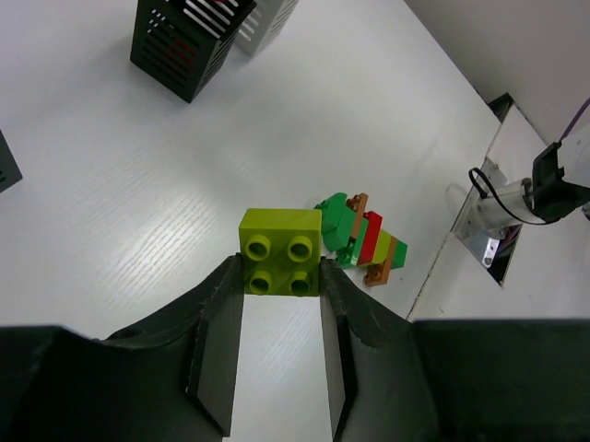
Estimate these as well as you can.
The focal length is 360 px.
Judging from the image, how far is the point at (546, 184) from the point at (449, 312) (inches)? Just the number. 8.5
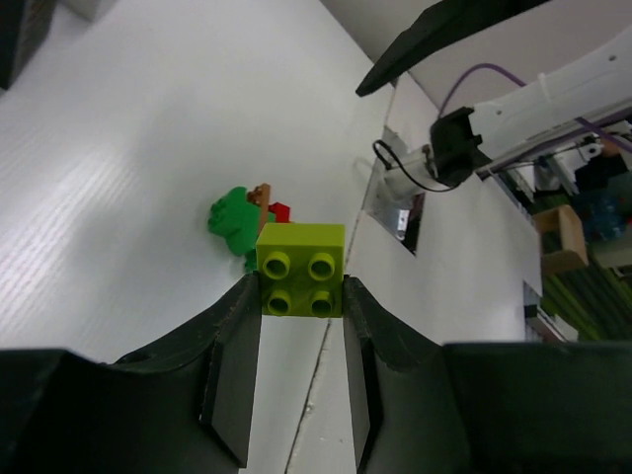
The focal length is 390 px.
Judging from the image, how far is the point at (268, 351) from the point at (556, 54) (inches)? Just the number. 29.0
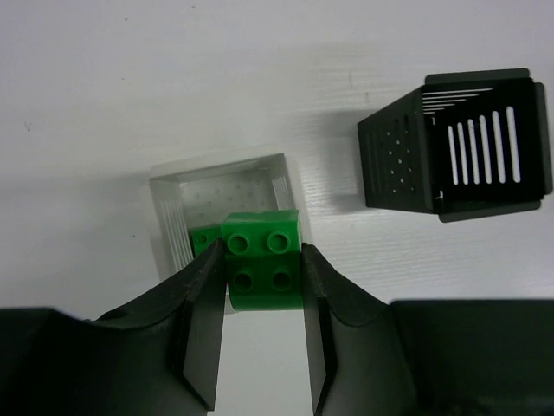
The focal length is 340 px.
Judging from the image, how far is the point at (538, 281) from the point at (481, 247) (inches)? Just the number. 2.8
